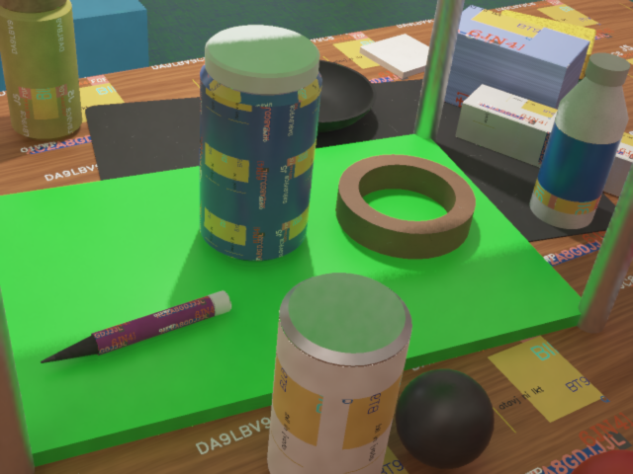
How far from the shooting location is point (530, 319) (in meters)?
0.586

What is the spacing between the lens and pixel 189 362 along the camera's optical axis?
52.6 cm

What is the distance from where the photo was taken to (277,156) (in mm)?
550

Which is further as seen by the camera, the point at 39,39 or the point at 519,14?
the point at 519,14

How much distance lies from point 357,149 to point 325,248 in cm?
14.5

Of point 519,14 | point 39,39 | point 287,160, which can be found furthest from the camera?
point 519,14

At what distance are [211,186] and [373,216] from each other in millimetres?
125

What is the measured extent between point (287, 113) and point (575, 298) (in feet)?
0.820

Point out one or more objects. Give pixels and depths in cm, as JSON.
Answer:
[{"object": "ball", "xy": [444, 419], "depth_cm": 46.1}, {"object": "jar", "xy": [257, 140], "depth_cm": 53.9}]

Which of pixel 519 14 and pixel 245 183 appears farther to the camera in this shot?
pixel 519 14

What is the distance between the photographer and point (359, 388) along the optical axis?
15.84 inches

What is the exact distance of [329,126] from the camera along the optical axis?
0.749 meters

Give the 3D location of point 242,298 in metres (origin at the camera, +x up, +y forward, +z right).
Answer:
(-0.042, 0.577, -0.050)

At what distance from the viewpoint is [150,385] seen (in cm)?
50.8

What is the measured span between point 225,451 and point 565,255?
326 millimetres

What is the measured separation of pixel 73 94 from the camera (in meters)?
0.720

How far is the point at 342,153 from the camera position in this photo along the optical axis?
0.735 metres

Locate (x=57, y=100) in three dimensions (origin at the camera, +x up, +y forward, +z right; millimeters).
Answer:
(115, 708, -217)
